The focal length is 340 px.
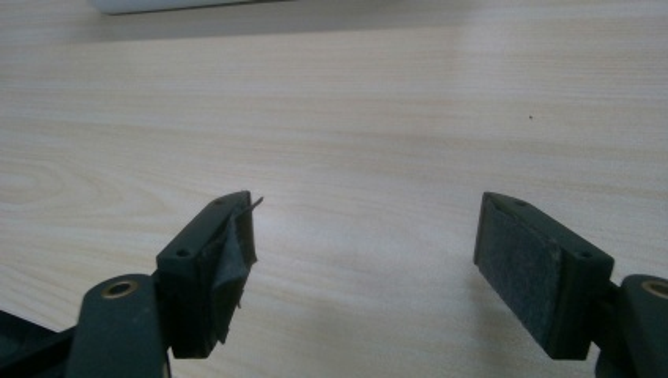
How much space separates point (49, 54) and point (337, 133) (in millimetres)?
286

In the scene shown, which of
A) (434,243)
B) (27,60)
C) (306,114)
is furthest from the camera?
(27,60)

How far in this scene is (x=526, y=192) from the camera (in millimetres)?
129

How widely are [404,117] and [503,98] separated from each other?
0.143 ft

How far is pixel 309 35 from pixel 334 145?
0.280ft

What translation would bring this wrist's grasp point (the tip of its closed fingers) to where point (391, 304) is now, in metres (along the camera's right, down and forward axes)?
(0.012, 0.035, 0.011)

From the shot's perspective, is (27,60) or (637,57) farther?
(27,60)

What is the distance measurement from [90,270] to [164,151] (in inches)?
2.78

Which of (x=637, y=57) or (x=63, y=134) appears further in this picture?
(x=63, y=134)

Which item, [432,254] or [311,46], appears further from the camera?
[311,46]

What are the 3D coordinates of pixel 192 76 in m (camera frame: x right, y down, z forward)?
(-0.090, -0.072, 0.219)

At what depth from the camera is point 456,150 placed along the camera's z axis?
0.145m

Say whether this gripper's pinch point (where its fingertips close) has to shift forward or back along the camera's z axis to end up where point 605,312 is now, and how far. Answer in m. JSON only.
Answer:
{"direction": "back", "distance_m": 0.050}

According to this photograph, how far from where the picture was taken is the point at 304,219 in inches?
5.88

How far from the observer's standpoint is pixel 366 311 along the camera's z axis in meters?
0.125

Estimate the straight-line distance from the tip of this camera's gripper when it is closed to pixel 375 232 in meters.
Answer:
0.029

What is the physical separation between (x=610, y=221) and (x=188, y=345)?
13.5 cm

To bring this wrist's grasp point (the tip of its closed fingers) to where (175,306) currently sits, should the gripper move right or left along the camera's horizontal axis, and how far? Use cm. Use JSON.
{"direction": "left", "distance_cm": 4.0}

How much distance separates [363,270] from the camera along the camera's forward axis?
0.133 metres

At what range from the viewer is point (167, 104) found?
0.698 feet

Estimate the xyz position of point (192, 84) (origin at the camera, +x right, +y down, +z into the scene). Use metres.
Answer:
(-0.089, -0.066, 0.215)

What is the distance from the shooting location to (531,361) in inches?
4.13

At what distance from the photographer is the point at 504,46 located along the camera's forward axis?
16.3 centimetres

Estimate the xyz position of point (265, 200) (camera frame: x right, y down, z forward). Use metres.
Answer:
(-0.032, 0.006, 0.159)

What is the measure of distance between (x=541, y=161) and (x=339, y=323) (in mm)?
100

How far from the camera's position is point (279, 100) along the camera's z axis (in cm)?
18.7

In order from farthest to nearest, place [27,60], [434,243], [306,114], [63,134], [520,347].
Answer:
[27,60]
[63,134]
[306,114]
[434,243]
[520,347]
